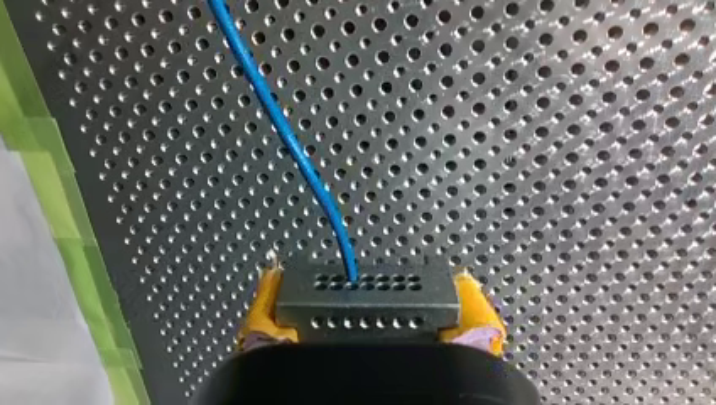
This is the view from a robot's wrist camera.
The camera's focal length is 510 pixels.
what depth is the point at <515, 68> at
1. 324 millimetres
2. 525 millimetres
1. 324 millimetres
Does the point at <103, 321> or the point at <630, 53> sit farther from the camera?
1. the point at <103, 321>
2. the point at <630, 53>
1. the point at <103, 321>
I'm trying to figure out if the point at <5, 100> or the point at <598, 105> is closer to the camera. Which?
1. the point at <598, 105>
2. the point at <5, 100>
1. the point at <598, 105>
Say the depth of the point at <372, 127>.
1. 1122 millimetres
2. 356 millimetres
3. 632 millimetres
4. 200 millimetres
2. 356 millimetres
How far away does the point at <537, 223> sit from the point where this was shot?
1. 374 millimetres
2. 1684 millimetres
3. 176 millimetres
4. 794 millimetres
1. 374 millimetres
